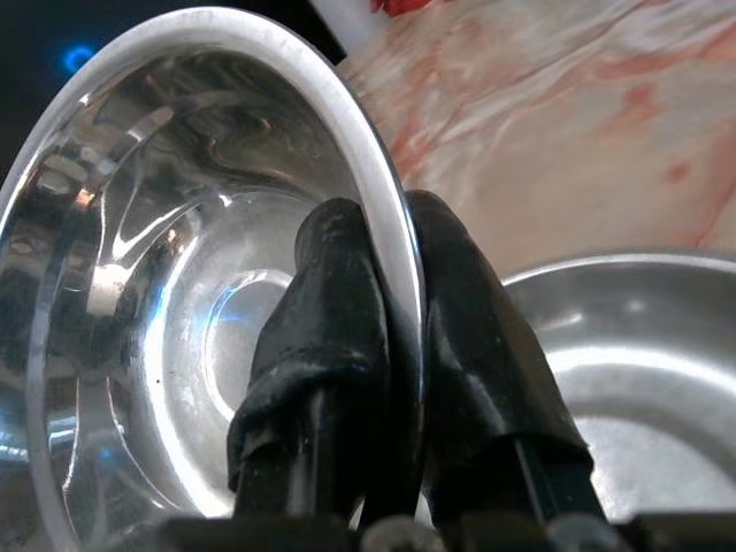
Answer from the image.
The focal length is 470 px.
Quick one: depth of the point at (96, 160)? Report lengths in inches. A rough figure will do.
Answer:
About 5 inches from the camera.
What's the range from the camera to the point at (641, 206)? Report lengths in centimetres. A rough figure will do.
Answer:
The camera is 22 centimetres from the point at (641, 206).
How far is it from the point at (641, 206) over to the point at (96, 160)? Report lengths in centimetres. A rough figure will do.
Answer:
The distance is about 23 centimetres.
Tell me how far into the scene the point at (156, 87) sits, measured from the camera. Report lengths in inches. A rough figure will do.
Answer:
The depth is 4 inches.
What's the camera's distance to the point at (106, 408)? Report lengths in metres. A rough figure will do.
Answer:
Depth: 0.14 metres.
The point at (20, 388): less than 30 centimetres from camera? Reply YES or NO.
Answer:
YES
